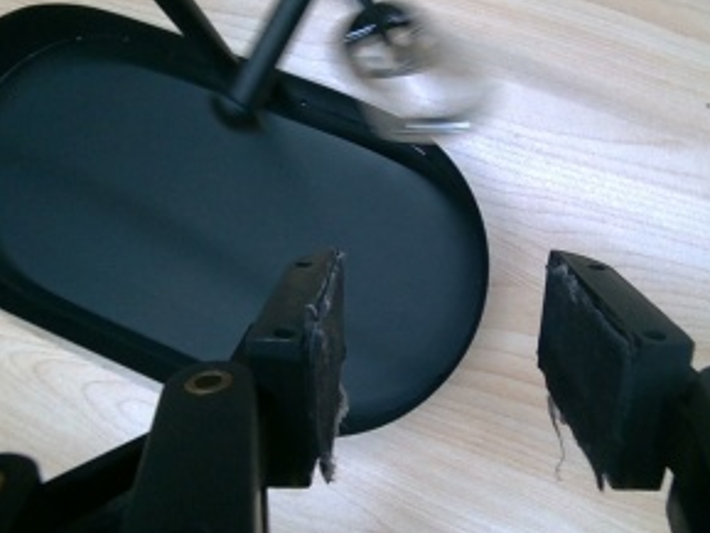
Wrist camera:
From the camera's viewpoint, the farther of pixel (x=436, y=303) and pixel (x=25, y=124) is pixel (x=25, y=124).
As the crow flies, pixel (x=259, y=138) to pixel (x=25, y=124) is 13.1 centimetres.
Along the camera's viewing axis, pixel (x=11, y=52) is 30.0 centimetres out.
